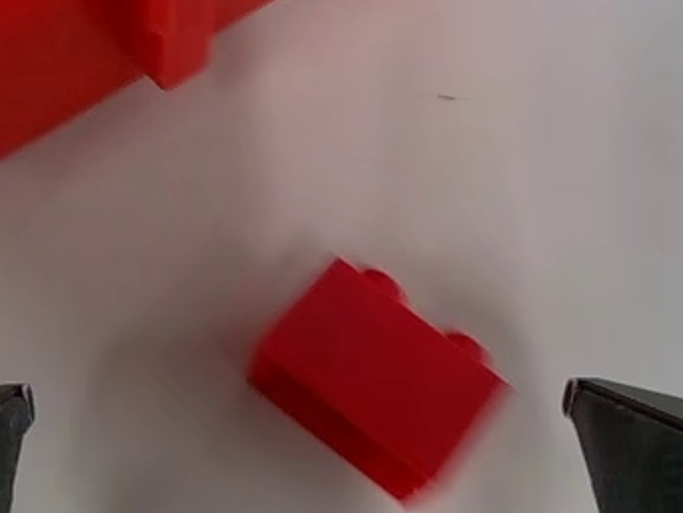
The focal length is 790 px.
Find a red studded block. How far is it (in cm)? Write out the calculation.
Location: (390, 388)
Endpoints: (291, 308), (465, 442)
Size in the image = √((465 − 291)² + (442 − 308)²) = 220 px
Actual size ≈ 2.9 cm
Depth = focal length × actual size ÷ size in the image = 790 × 2.9 ÷ 220 = 10.4 cm
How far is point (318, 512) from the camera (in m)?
0.111
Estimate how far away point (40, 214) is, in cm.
12.5
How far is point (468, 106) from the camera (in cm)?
14.2
